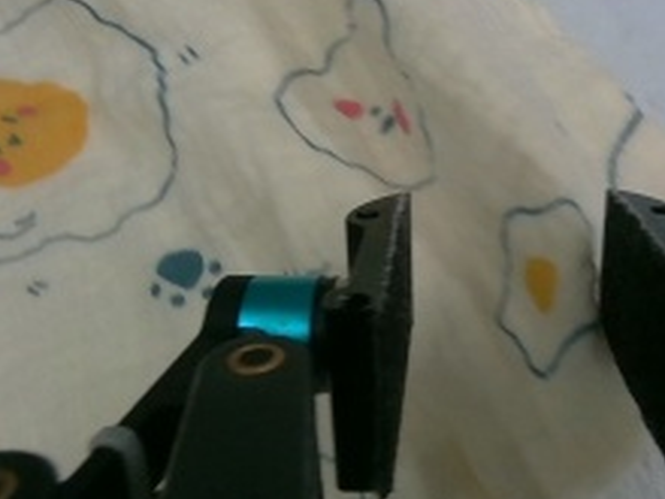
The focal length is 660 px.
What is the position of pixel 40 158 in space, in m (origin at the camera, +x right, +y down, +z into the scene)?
(-0.069, -0.022, 0.171)

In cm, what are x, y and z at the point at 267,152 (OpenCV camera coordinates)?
(-1.3, -2.1, 14.5)

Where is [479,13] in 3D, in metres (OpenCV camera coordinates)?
(0.031, -0.049, 0.133)

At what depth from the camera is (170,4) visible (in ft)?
0.568

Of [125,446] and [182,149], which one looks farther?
[182,149]

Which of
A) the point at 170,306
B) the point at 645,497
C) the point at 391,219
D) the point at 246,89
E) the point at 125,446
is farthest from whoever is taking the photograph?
the point at 246,89

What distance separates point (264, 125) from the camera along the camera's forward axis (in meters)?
0.152

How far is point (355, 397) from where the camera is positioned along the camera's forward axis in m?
0.077

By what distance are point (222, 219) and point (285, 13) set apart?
0.059 metres

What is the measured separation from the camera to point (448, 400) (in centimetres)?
10.9

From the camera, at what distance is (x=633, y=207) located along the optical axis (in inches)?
3.46

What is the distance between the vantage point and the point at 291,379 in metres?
0.069

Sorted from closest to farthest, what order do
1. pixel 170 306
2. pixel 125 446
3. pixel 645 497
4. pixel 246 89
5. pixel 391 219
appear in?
pixel 125 446 → pixel 391 219 → pixel 645 497 → pixel 170 306 → pixel 246 89

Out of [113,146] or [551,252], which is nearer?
[551,252]

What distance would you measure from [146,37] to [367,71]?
6.0 centimetres

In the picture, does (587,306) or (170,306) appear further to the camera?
(170,306)

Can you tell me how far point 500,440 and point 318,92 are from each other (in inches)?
3.54

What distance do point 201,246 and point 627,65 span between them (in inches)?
4.28

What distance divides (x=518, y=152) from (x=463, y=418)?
0.046 m

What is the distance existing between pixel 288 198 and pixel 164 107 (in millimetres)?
47

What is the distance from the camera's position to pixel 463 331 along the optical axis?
11.4 cm

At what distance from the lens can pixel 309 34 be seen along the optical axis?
16.3 centimetres

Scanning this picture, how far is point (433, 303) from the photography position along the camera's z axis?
0.119 meters
